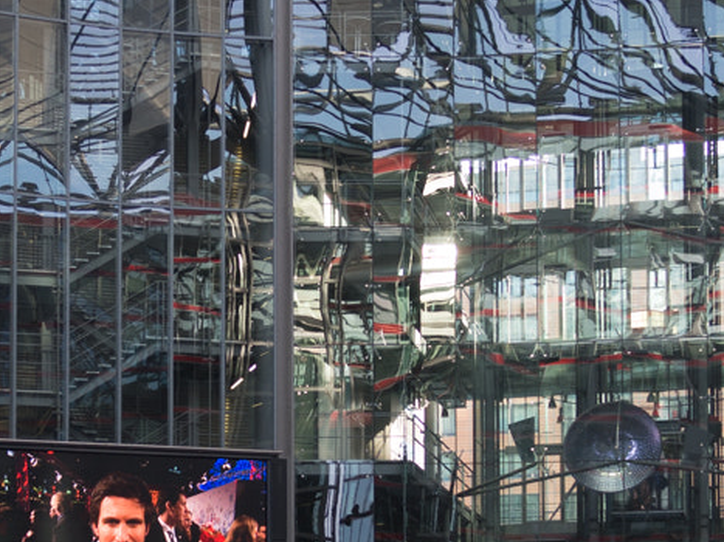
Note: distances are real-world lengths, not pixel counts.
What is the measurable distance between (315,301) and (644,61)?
7.98 m

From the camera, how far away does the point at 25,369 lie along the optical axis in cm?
3504

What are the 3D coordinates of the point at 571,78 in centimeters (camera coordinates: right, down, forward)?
(410, -379, 4068)

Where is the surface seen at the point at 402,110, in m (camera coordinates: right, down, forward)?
(0.79, -3.15, 40.47)

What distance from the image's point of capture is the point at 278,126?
3746cm

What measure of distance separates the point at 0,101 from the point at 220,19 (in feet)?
14.0

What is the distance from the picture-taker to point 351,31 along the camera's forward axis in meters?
40.5

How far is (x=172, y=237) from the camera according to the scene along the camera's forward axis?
36023 millimetres

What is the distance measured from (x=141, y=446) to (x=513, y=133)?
10471 millimetres

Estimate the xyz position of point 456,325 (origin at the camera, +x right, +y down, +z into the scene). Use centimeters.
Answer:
(184, 107, 4005)

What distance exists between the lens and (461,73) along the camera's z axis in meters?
40.8

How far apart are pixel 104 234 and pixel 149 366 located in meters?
2.44

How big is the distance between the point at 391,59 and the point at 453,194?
291 cm

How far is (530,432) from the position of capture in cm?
3951

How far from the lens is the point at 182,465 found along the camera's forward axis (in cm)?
3542

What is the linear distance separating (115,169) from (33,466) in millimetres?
5451

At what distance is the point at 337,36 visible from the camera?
133 ft

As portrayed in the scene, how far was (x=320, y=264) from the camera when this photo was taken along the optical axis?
3963 centimetres
